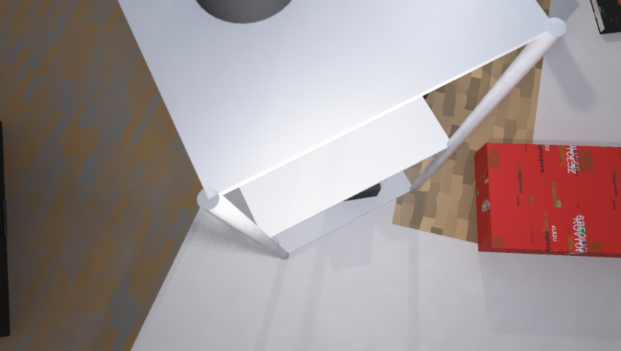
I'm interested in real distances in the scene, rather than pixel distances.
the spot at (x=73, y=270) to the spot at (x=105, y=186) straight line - 28.6 centimetres.
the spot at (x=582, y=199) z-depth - 67.0 centimetres.
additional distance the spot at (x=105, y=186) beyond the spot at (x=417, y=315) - 80.2 centimetres.
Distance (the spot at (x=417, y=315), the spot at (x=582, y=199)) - 30.5 centimetres.
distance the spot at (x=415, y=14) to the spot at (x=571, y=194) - 52.4 centimetres.
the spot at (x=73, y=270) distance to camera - 143.6 centimetres.
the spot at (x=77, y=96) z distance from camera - 158.7 centimetres.
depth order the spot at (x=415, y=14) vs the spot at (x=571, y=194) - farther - The spot at (x=571, y=194).
